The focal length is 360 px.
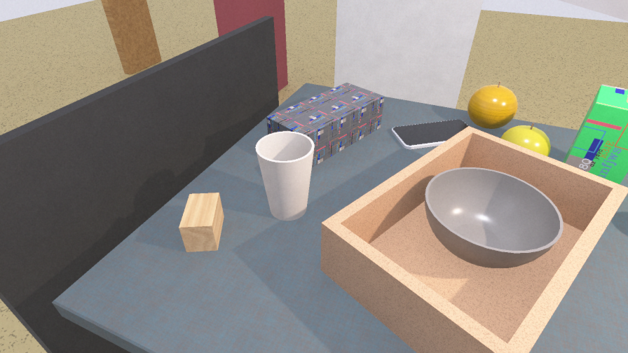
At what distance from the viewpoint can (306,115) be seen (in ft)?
1.91

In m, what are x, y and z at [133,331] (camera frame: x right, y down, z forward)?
(-0.177, 0.153, 0.356)

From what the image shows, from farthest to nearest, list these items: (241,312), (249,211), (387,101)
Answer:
(387,101) → (249,211) → (241,312)

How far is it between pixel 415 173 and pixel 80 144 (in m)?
0.42

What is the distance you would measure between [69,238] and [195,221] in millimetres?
195

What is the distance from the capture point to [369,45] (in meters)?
1.63

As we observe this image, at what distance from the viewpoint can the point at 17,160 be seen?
0.40 m

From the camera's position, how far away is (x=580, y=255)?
0.34 m

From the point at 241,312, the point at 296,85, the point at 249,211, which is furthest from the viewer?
the point at 296,85

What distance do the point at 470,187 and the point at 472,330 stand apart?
0.783 ft

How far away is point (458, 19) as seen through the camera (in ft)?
4.68

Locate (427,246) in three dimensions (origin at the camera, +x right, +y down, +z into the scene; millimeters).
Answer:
(138, 85, 442)

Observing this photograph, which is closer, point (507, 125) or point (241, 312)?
point (241, 312)

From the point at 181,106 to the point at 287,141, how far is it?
0.795ft

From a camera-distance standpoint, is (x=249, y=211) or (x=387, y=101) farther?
(x=387, y=101)

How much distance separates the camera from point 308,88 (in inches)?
32.58

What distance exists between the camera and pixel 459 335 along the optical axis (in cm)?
28.5

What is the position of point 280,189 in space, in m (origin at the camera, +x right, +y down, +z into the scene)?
(-0.041, 0.016, 0.442)

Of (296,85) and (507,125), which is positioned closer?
(507,125)

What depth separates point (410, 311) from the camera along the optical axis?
1.050 feet

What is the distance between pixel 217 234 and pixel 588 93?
264.2 centimetres

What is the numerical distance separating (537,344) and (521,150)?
0.810 feet

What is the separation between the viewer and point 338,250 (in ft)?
1.21
